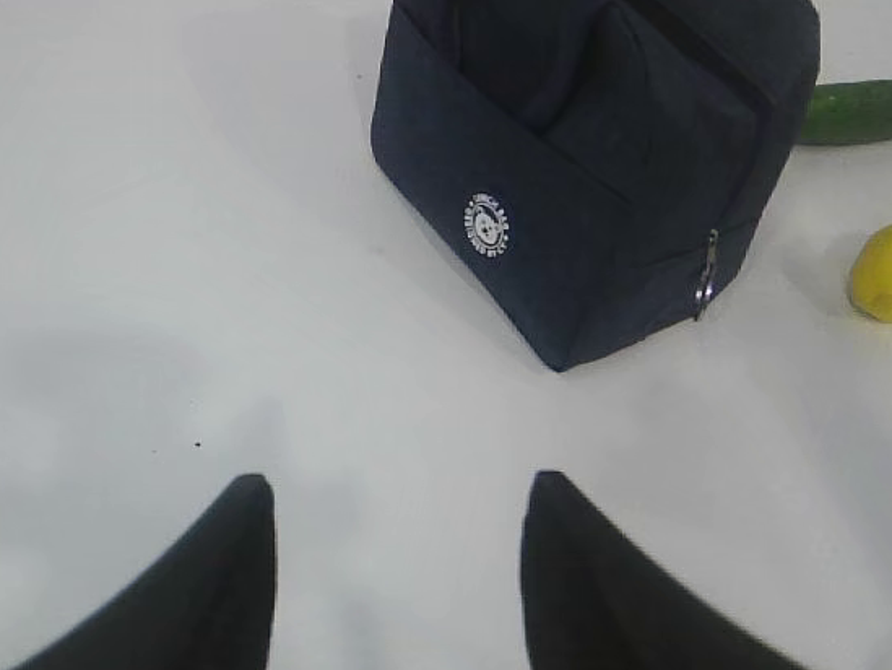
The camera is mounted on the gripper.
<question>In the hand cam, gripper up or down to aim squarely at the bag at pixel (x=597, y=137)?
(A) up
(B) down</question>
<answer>A</answer>
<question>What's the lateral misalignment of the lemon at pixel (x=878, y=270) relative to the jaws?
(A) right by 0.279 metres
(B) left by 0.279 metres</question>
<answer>A</answer>
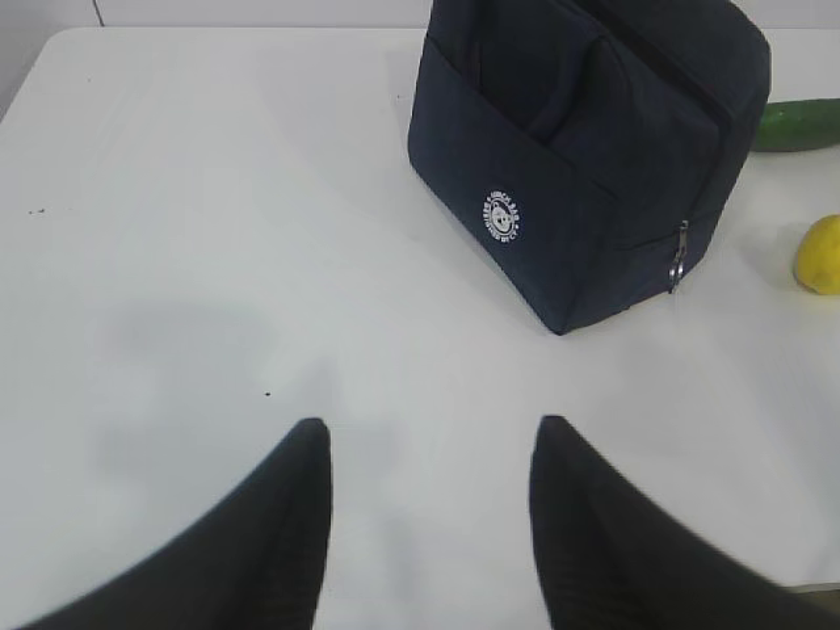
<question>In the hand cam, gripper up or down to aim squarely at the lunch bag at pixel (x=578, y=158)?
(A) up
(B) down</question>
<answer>A</answer>
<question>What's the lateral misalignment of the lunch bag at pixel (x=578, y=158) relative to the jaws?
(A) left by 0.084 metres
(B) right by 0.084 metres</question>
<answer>B</answer>
